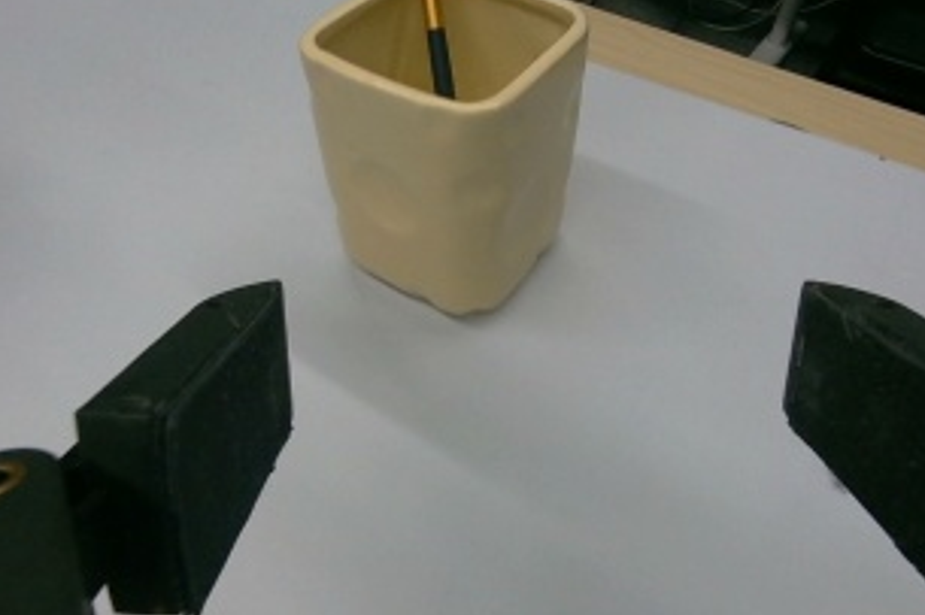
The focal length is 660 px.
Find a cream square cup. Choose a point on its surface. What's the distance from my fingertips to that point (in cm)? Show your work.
Where the fingertips would meet: pixel (533, 313), depth ≈ 11.2 cm
Cream square cup: pixel (447, 168), depth ≈ 21.1 cm
Forward = object depth - fingertip depth = 21.1 - 11.2 = 9.9 cm
Right of the fingertips ≈ -2.0 cm
Down from the fingertips ≈ -4.1 cm
Straight-line distance = √(forward² + right² + down²) = √(9.9² + (-2.0)² + (-4.1)²) = 10.9 cm
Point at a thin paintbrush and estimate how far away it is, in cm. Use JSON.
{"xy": [441, 56], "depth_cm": 25.9}
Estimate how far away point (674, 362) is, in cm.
27.0
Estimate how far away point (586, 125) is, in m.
0.373
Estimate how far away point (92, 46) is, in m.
0.421
